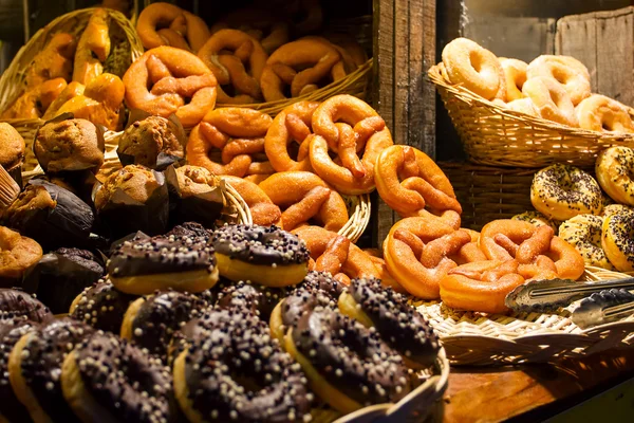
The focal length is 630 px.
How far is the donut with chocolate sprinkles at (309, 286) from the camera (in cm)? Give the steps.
Opposite edges: (271, 334), (341, 281)
True size ≈ 17.7 cm
Apparent size = √((341 - 271)² + (334 - 281)²) = 88 px
Distance from the camera = focal length × true size / apparent size = 630 × 17.7 / 88 = 126.7 cm
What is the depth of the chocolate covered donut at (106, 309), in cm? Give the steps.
Opposite edges: (71, 302), (120, 326)
True size ≈ 10.9 cm
Apparent size = √((120 - 71)² + (326 - 302)²) = 55 px
Distance from the camera = focal length × true size / apparent size = 630 × 10.9 / 55 = 124.9 cm
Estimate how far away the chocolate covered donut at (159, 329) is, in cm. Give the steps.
Opposite edges: (200, 294), (153, 353)
True size ≈ 14.3 cm
Apparent size = √((200 - 153)² + (353 - 294)²) = 75 px
Distance from the camera = focal length × true size / apparent size = 630 × 14.3 / 75 = 120.1 cm
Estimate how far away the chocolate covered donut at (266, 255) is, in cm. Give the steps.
Opposite edges: (213, 250), (310, 258)
True size ≈ 21.7 cm
Apparent size = √((310 - 213)² + (258 - 250)²) = 97 px
Distance from the camera = focal length × true size / apparent size = 630 × 21.7 / 97 = 140.9 cm
